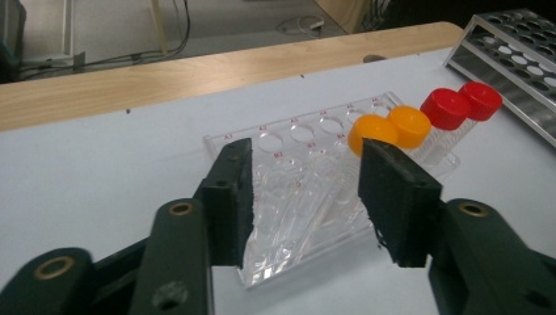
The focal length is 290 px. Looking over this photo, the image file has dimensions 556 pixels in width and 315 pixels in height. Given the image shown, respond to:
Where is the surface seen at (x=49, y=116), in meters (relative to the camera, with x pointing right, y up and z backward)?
(-0.235, 0.043, -0.291)

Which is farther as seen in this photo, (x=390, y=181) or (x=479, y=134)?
(x=479, y=134)

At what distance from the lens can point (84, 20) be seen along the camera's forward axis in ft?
5.263

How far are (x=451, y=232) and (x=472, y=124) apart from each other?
0.375 feet

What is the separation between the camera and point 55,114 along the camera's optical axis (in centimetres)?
29.4

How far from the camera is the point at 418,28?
52.3 centimetres

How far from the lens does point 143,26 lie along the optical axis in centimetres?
163.4

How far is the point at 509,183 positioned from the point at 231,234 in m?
0.322

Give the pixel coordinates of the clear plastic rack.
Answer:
(308,197)

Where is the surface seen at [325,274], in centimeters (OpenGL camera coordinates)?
(3.5, -8.5, -20.7)

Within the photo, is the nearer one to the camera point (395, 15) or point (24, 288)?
point (24, 288)

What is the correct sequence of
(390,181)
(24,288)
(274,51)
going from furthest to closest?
(274,51) → (390,181) → (24,288)

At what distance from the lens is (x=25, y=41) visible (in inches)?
55.78

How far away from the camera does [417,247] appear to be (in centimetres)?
7.9

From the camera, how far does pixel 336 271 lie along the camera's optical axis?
210 millimetres

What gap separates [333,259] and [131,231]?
0.498ft

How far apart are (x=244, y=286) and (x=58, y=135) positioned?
0.699 ft

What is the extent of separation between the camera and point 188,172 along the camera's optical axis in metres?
0.247
